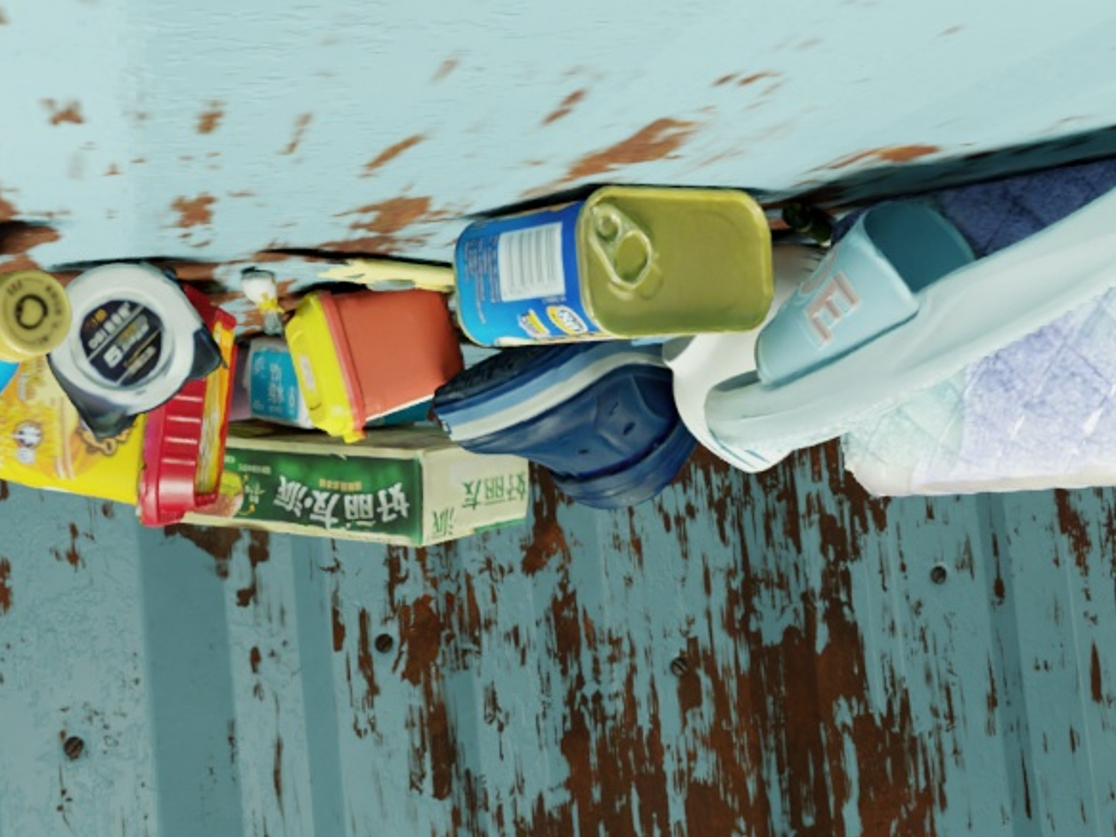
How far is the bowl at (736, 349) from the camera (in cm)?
87.5
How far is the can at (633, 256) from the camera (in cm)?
69.7
